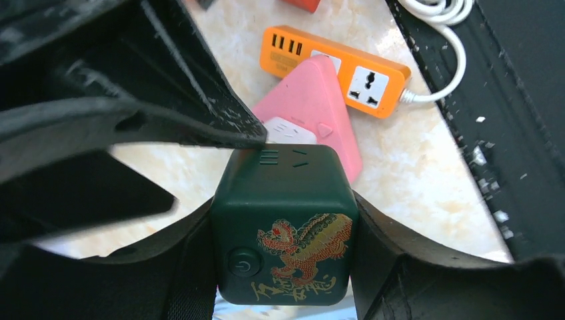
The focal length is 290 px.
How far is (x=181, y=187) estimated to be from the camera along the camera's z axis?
440 mm

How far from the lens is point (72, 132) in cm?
6.0

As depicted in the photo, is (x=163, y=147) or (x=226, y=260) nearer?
(x=226, y=260)

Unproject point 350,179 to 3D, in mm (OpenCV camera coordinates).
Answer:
(66, 21, 303)

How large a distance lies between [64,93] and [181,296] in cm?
6.1

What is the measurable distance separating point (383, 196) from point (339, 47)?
0.547ft

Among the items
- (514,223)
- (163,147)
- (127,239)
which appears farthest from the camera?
(127,239)

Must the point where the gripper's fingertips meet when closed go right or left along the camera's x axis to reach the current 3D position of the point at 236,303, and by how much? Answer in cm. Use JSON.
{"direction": "left", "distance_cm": 2.2}

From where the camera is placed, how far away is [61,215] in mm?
130

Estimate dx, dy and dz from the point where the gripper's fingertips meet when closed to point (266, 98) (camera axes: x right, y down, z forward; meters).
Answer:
(-0.023, -0.086, 0.162)

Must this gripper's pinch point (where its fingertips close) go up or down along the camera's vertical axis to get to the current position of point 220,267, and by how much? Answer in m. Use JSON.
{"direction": "down", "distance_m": 0.024}

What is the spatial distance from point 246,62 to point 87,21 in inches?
12.58

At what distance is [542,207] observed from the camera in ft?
0.856

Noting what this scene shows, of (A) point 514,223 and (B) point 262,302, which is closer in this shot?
(B) point 262,302

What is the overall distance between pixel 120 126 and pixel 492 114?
0.310 metres

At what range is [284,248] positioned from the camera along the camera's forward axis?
4.29 inches

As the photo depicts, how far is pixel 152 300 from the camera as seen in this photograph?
64 millimetres

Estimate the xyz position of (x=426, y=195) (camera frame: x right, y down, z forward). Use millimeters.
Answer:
(147, 37, 302)

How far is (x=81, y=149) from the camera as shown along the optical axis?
0.070 m

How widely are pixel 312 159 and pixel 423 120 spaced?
21.3 centimetres

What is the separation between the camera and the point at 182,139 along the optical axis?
10.0 cm

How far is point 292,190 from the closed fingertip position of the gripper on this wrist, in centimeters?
4.4

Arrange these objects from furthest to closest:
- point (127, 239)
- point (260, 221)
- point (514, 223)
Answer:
1. point (127, 239)
2. point (514, 223)
3. point (260, 221)

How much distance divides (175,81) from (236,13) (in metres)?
0.314

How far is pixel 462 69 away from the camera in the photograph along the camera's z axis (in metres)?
0.270

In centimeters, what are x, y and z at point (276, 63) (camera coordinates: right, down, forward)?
(-1.2, -10.7, 32.1)

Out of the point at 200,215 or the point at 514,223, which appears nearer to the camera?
the point at 200,215
